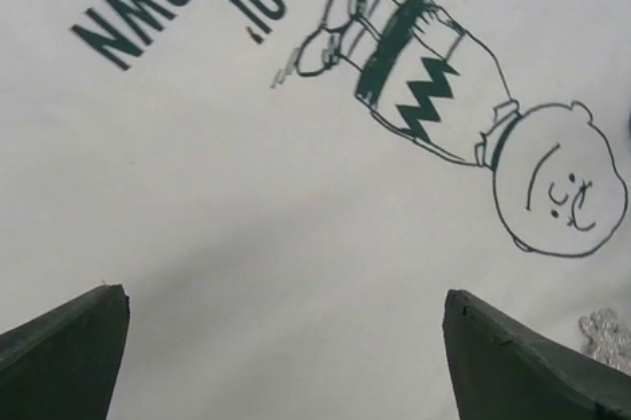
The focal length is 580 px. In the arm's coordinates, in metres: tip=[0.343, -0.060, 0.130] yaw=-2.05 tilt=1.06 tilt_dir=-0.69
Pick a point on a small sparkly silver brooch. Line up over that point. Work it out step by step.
Small sparkly silver brooch: at (616, 345)
Spot straight below the gripper: (200, 303)
Gap right in the picture ≈ 0.246 m
Gap up in the picture ≈ -0.022 m
Picture right, in the arm's axes = (cos(yaw), sin(yaw)) = (cos(-2.05), sin(-2.05)) = (-0.461, -0.887)
Picture up, in the arm's axes = (-sin(yaw), cos(yaw)) = (0.887, -0.461)
Move = gap right × picture right + gap up × picture up = 0.246 × (-0.461, -0.887) + (-0.022) × (0.887, -0.461) = (-0.133, -0.208) m
Target = tip + move = (0.343, -0.060) + (-0.133, -0.208) = (0.210, -0.268) m
Length of the move = √((-0.133)² + (-0.208)²) = 0.247 m
Lined up to begin with (within 0.02 m)? 0.247 ≥ 0.02, so no
